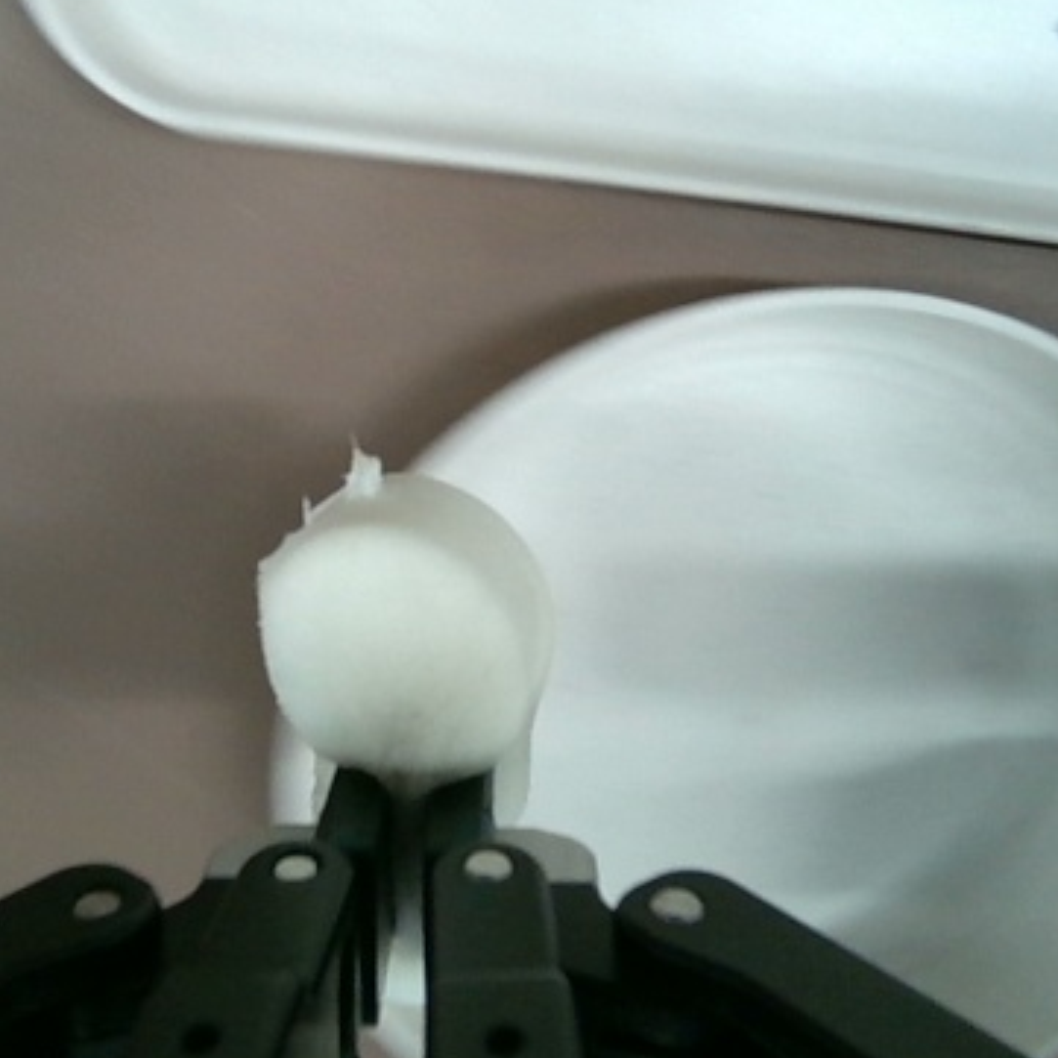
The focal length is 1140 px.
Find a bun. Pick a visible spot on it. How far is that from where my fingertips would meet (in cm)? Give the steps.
Where the fingertips would meet: at (418, 828), depth ≈ 16.4 cm
Bun: at (405, 625), depth ≈ 13.4 cm
Forward = object depth - fingertip depth = 13.4 - 16.4 = -3.0 cm
Right of the fingertips ≈ 0.0 cm
Down from the fingertips ≈ -3.6 cm
Distance = sqrt(forward^2 + right^2 + down^2) = sqrt((-3.0)^2 + 0.0^2 + (-3.6)^2) = 4.7 cm
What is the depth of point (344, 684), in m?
0.135
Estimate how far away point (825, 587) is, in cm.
20.5
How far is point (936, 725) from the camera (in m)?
0.215
